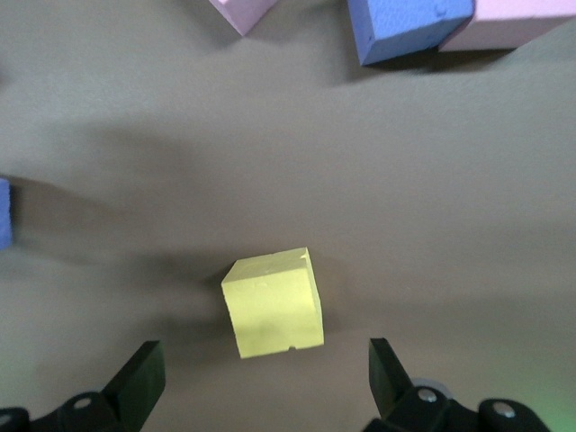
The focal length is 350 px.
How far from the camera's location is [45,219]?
1.025ft

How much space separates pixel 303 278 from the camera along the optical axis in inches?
9.22

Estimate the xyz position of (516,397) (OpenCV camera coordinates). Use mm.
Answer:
(195, 155, 297)

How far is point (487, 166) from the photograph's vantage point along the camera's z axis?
27.1 centimetres

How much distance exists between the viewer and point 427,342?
29.7 cm

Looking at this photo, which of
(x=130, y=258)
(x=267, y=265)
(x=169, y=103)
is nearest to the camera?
(x=267, y=265)

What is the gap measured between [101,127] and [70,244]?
110 mm

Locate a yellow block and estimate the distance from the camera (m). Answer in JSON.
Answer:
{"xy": [274, 301], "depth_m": 0.238}

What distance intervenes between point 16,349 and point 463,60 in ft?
1.557

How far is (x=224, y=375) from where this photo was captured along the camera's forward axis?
31.9 centimetres

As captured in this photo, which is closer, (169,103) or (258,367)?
(169,103)

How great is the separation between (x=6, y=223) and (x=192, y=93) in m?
0.202

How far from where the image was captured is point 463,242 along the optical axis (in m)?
0.281

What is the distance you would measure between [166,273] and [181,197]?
0.228 ft

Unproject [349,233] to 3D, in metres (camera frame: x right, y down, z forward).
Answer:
(0.049, 0.013, 0.289)

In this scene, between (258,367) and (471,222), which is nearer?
(471,222)

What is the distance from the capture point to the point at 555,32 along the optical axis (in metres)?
0.253

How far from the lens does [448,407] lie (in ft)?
0.330
